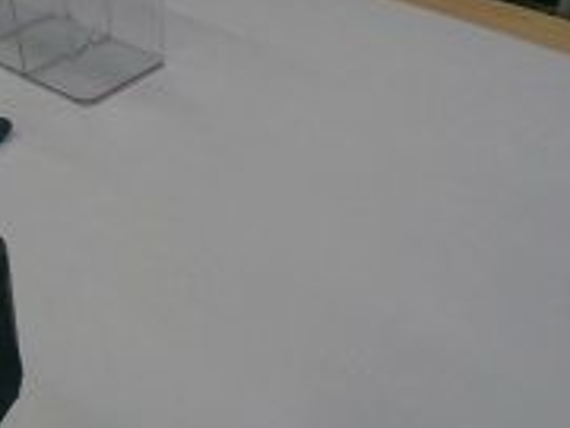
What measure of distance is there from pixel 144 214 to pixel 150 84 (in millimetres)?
97

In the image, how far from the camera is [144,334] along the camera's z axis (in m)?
0.22

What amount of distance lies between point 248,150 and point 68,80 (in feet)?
0.31

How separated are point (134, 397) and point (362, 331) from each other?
77 millimetres

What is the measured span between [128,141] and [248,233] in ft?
0.26

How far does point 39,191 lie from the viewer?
0.27 meters

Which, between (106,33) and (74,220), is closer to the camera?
(74,220)

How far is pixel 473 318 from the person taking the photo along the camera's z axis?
238 mm

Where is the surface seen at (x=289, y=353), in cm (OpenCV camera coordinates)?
(0.1, 4.5, 21.9)

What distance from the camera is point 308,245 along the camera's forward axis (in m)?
0.26

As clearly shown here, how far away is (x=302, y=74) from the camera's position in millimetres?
356

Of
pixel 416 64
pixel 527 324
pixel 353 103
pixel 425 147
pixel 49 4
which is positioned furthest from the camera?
pixel 416 64

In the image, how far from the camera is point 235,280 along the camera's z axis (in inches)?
9.49

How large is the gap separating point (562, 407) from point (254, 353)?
9.5 cm

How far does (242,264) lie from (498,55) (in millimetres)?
224

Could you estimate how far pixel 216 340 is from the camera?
0.22 meters

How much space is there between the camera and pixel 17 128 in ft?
0.98

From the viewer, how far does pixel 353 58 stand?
0.37 m

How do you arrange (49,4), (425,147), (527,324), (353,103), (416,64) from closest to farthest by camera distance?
(527,324) → (49,4) → (425,147) → (353,103) → (416,64)

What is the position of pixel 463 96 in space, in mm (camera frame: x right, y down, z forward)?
(90, -59, 352)

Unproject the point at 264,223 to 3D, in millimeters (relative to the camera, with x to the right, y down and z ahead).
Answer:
(-8, 4, 266)

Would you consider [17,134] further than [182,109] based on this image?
No

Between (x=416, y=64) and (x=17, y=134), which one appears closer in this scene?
(x=17, y=134)
